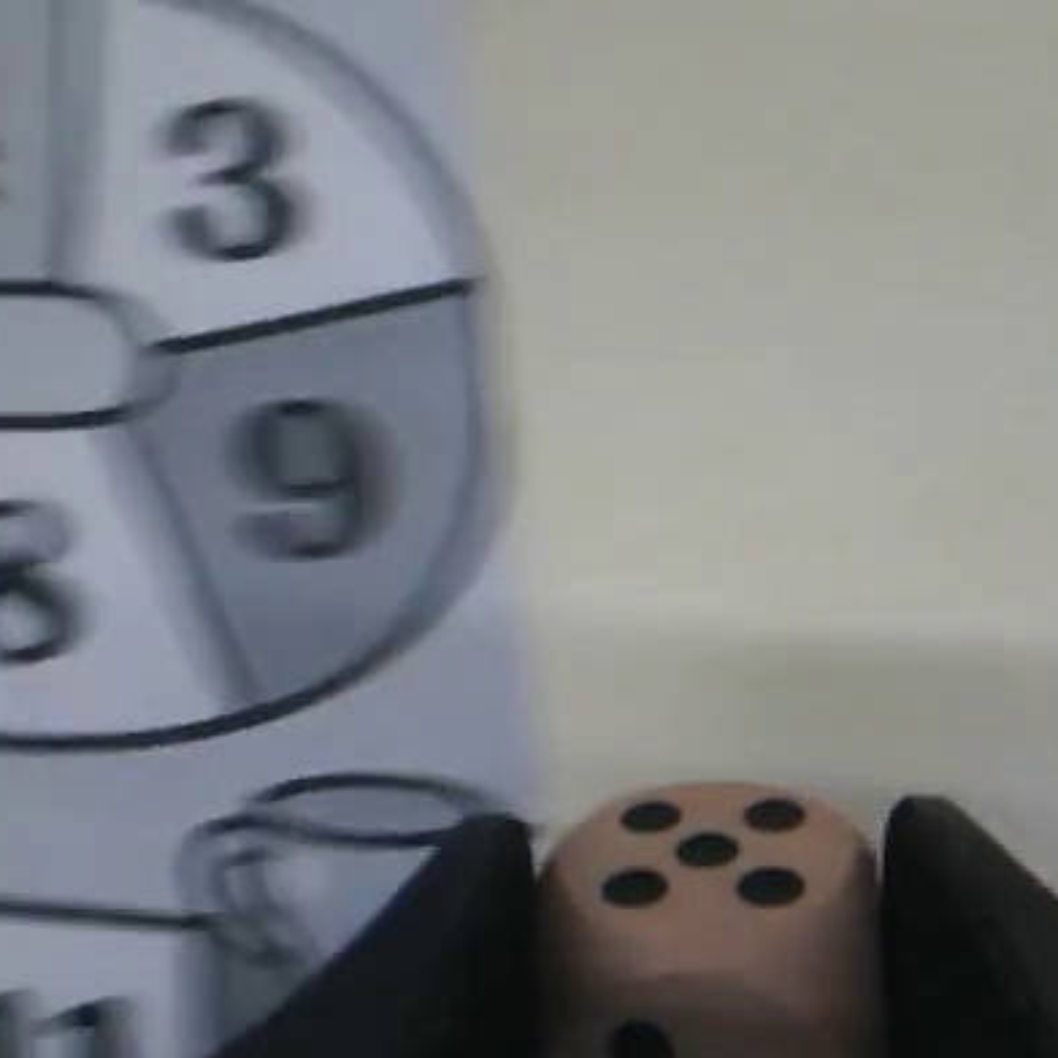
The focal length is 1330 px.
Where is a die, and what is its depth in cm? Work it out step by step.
Location: (710, 989)
Opposite edges: (546, 1005), (881, 999)
Size in pixels = √((881 - 546)² + (1005 - 999)²) = 335 px
Physical size ≈ 2.8 cm
Depth = focal length · physical size / size in pixels = 1330 · 2.8 / 335 = 11.1 cm
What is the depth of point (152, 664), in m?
0.183
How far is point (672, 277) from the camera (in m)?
0.177
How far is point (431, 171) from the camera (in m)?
0.183
